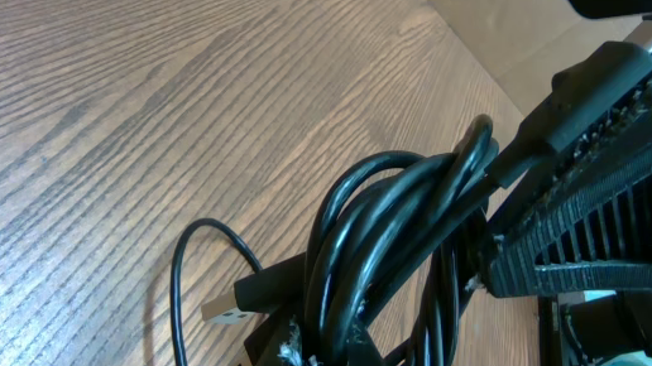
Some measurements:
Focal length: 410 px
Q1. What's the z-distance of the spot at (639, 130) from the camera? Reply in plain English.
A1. It's roughly 4.4 inches from the lens.

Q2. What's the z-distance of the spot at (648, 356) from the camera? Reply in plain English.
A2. It's roughly 15.6 inches from the lens.

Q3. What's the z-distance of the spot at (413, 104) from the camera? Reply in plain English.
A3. It's roughly 22.3 inches from the lens.

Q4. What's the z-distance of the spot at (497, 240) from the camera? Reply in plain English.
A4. It's roughly 4.8 inches from the lens.

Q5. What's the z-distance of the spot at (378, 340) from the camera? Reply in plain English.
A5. It's roughly 12.6 inches from the lens.

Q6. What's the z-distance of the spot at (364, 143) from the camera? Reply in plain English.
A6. It's roughly 17.3 inches from the lens.

